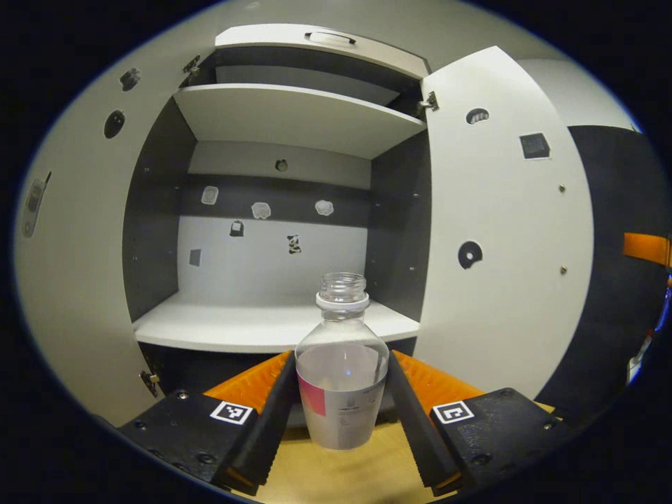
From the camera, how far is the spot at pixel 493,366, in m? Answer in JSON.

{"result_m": 0.183}

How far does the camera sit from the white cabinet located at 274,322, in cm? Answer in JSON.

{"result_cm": 32.7}

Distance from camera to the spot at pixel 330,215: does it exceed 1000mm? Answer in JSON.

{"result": false}

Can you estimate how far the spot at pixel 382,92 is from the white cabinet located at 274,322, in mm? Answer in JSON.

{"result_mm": 623}

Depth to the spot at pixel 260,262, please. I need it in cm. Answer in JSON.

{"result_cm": 50.2}

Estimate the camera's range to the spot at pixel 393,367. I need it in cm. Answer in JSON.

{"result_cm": 11.7}

